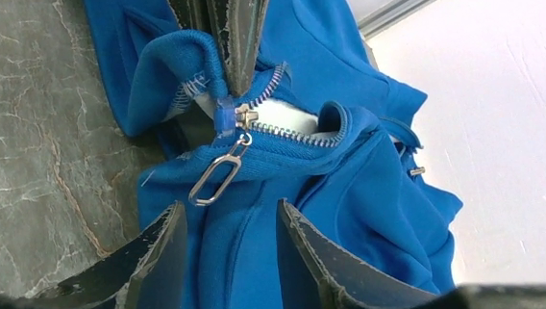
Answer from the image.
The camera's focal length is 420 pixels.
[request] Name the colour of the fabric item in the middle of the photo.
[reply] Blue
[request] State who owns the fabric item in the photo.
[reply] I can't tell who owns it from the photo.
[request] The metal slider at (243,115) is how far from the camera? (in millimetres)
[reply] 151
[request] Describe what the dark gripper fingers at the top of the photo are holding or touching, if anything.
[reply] They are touching the zippered item near the end of its zipper.
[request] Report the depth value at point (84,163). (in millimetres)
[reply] 192
